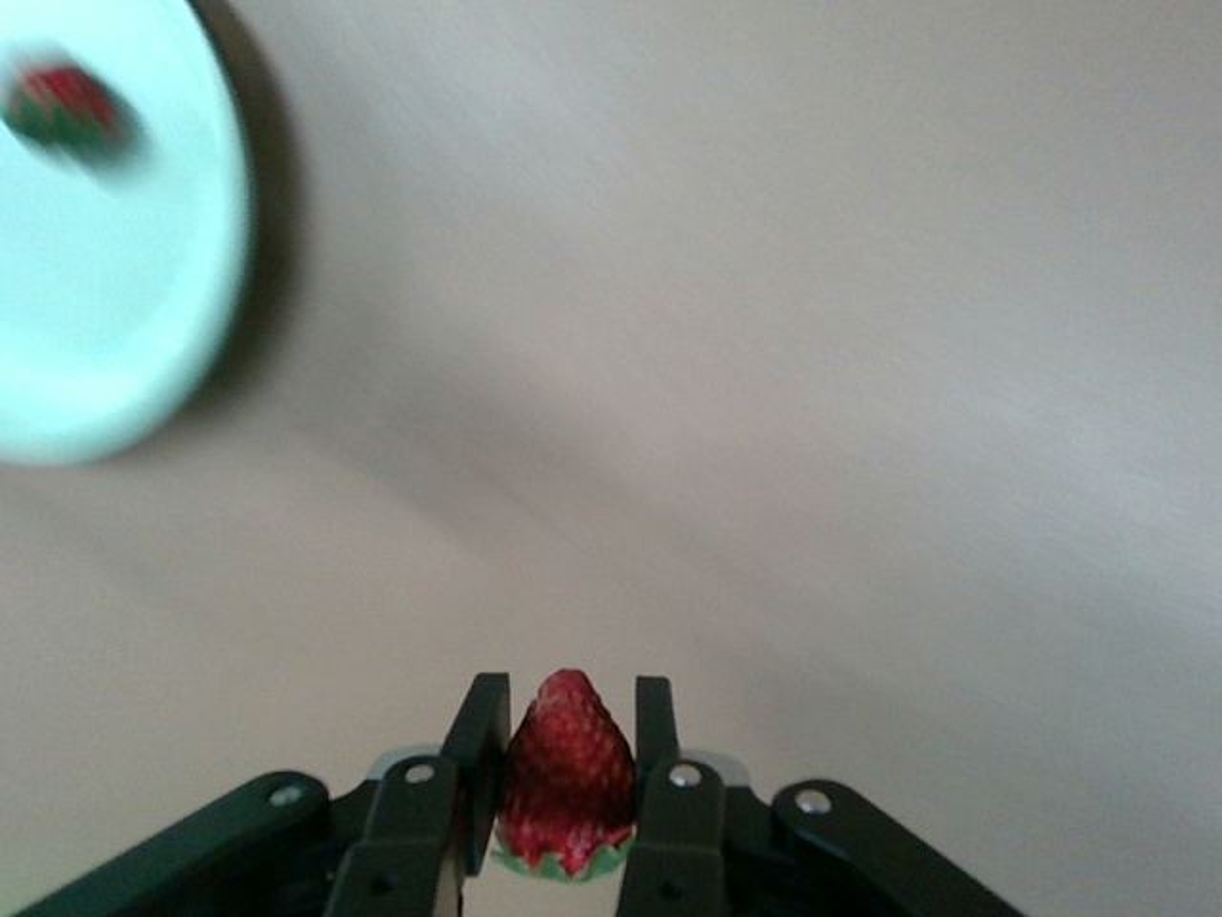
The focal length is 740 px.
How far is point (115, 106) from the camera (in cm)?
25.7
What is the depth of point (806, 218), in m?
0.237
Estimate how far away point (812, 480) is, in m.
0.255
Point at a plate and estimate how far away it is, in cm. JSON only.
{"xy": [125, 249], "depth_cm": 26.7}
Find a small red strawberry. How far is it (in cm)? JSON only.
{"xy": [566, 812], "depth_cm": 12.9}
